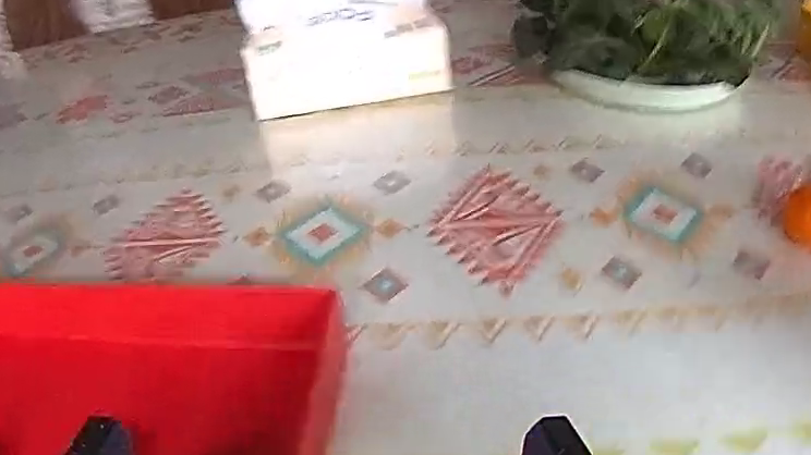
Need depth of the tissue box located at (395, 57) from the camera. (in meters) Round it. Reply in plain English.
0.44 m from the camera.
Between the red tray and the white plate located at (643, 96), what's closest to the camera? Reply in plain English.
the red tray
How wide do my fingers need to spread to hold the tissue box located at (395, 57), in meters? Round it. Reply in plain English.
I'd put it at 0.06 m.
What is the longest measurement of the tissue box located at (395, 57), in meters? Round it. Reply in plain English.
Approximately 0.14 m.
